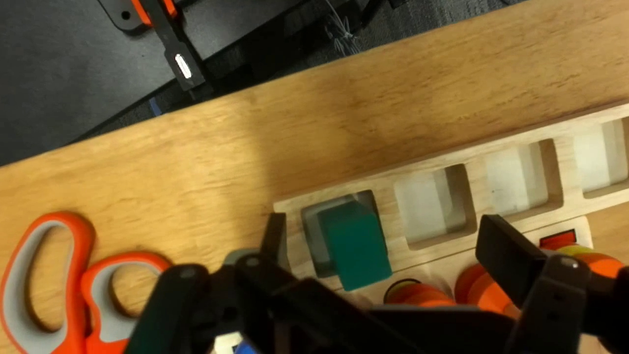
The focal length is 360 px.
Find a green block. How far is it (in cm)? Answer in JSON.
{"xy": [361, 251], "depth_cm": 16.2}
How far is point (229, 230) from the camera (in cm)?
19.2
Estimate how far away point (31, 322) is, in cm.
18.3
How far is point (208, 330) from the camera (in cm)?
11.2
